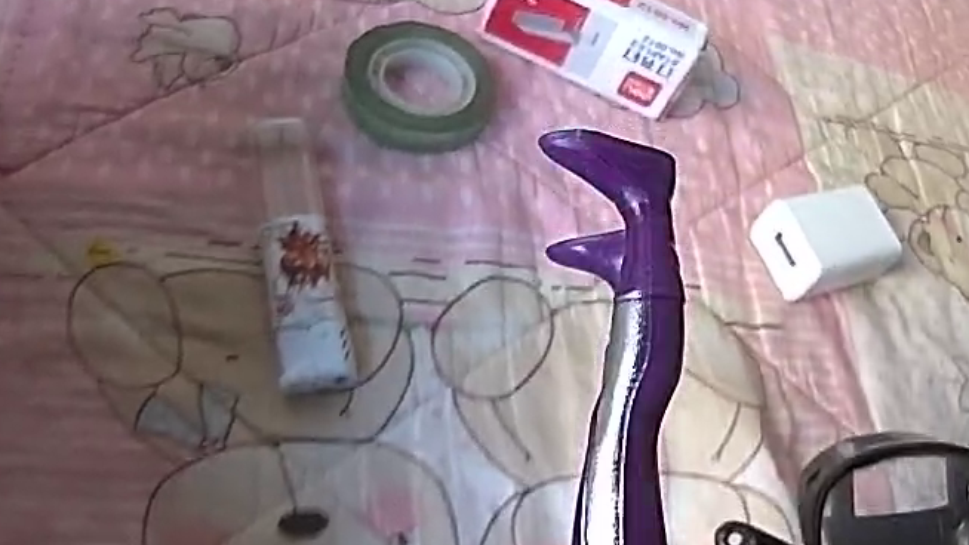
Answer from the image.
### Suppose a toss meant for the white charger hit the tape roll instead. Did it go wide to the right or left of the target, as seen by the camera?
Left.

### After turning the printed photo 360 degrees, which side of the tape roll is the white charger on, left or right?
Right.

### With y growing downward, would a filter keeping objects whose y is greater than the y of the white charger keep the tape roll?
No.

